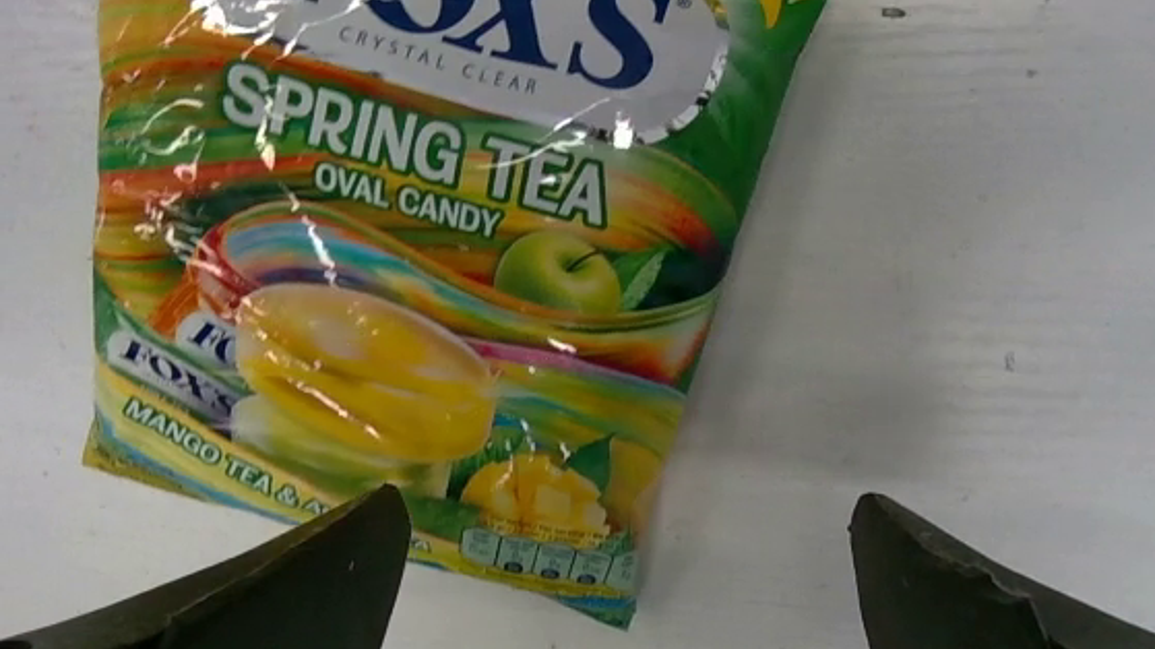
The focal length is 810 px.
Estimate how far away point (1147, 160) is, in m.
0.151
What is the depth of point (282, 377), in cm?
16.0
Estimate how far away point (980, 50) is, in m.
0.149
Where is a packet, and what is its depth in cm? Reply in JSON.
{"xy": [428, 160], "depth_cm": 14.8}
